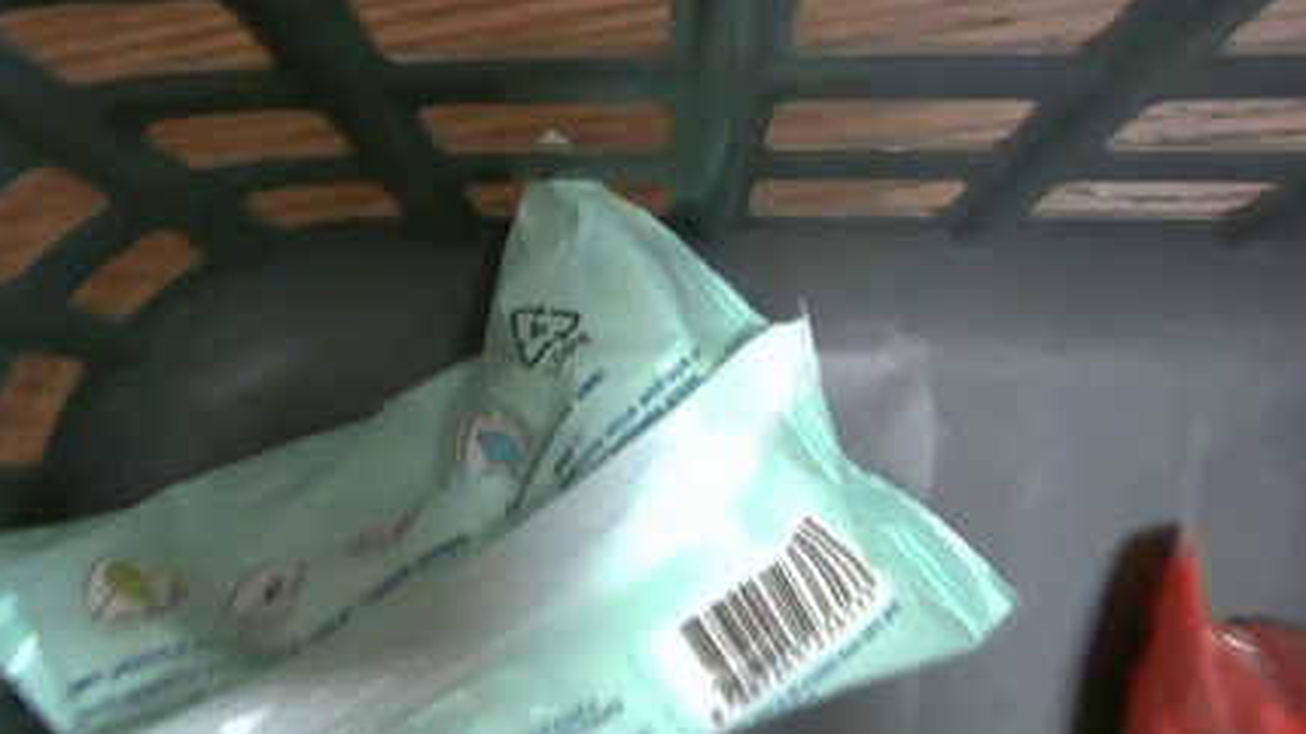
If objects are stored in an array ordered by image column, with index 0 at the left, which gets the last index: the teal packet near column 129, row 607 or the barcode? the barcode
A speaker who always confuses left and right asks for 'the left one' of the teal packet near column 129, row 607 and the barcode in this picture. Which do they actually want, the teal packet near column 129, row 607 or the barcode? the barcode
